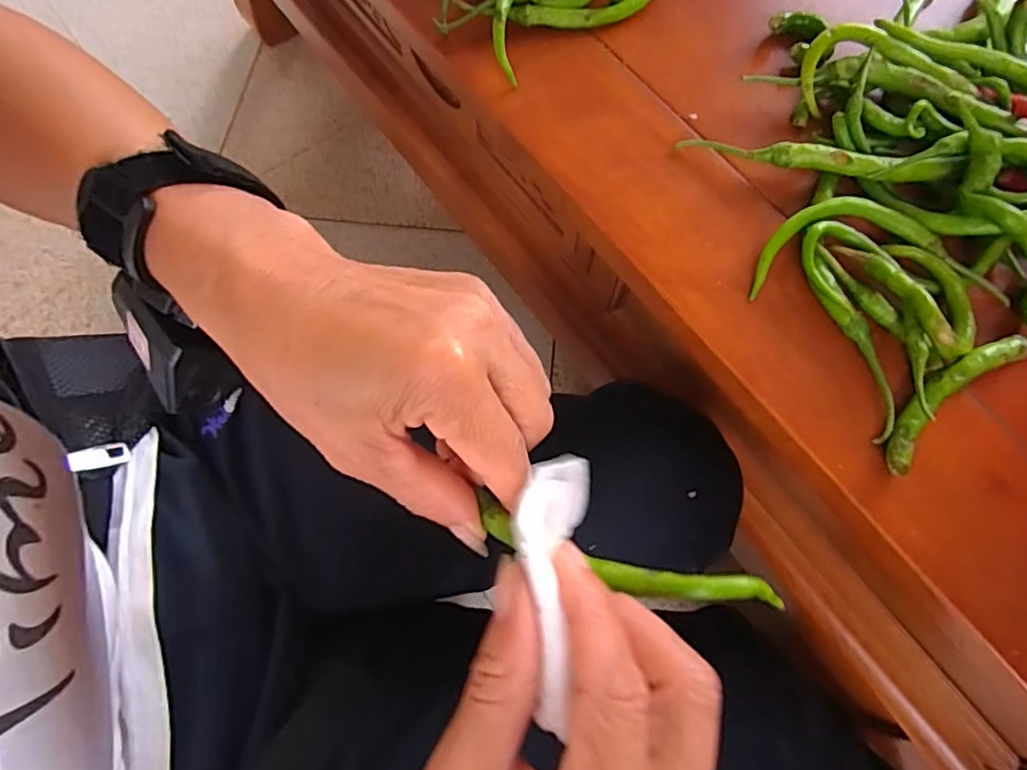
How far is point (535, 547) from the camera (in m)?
0.17
